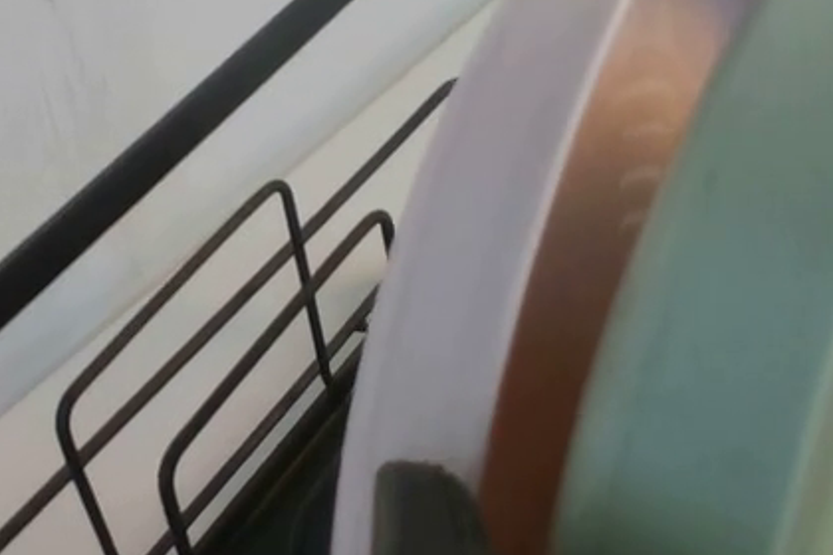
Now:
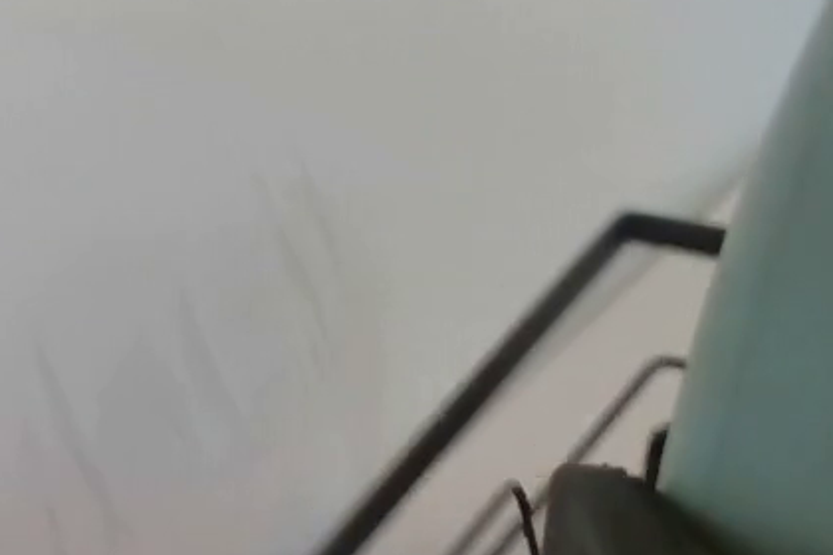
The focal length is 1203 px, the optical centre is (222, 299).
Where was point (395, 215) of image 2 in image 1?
out of view
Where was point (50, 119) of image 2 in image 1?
out of view
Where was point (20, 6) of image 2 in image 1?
out of view
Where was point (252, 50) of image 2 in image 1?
out of view
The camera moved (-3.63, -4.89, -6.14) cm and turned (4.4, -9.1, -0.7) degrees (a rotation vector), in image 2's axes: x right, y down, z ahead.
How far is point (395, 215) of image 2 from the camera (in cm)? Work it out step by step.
Match in image 1: out of view, so can't triangulate
Estimated depth ≈ 46.9 cm
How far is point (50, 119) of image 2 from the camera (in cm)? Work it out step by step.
Match in image 1: out of view, so can't triangulate
Estimated depth ≈ 37.7 cm
